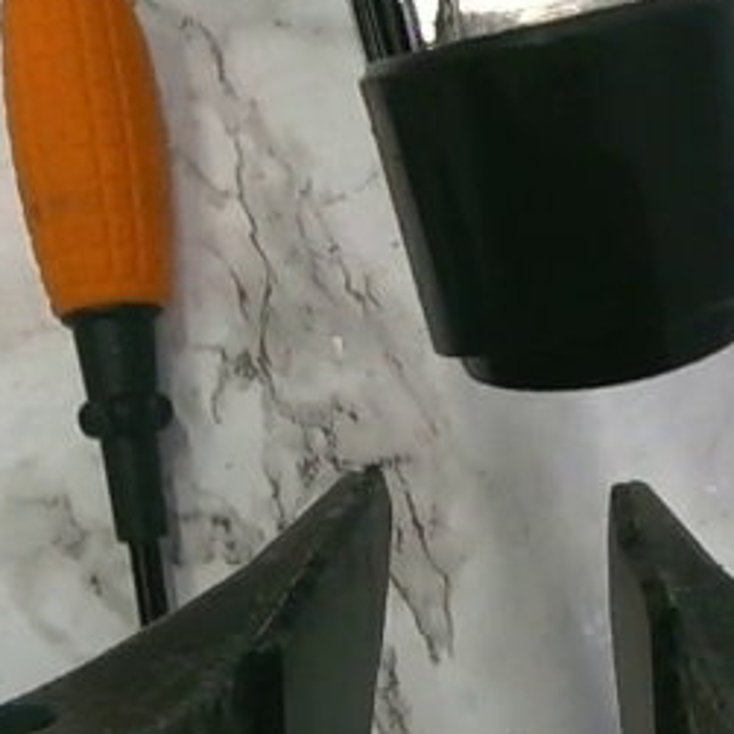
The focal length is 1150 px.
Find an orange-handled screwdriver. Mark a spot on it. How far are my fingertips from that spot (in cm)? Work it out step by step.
Where the fingertips would meet: at (493, 512), depth ≈ 14.9 cm
Orange-handled screwdriver: at (77, 68), depth ≈ 20.4 cm
Forward = object depth − fingertip depth = 20.4 − 14.9 = 5.5 cm
Right of the fingertips ≈ -7.7 cm
Down from the fingertips ≈ -7.2 cm
Distance = √(forward² + right² + down²) = √(5.5² + (-7.7)² + (-7.2)²) = 11.9 cm
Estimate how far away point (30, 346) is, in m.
0.222
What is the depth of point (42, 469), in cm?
21.8
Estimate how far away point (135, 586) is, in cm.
20.8
